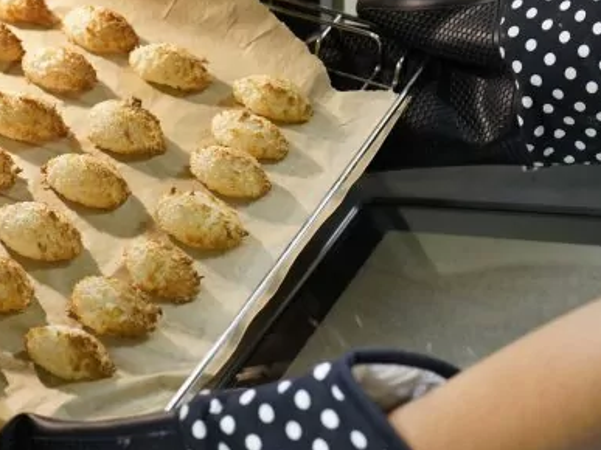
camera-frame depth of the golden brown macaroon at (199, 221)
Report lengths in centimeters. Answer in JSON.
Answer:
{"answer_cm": 119.2}
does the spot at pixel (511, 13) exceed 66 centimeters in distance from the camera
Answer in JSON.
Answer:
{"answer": true}
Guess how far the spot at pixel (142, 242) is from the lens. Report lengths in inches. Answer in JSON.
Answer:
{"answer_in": 46.8}
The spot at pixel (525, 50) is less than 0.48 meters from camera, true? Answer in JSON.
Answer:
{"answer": false}
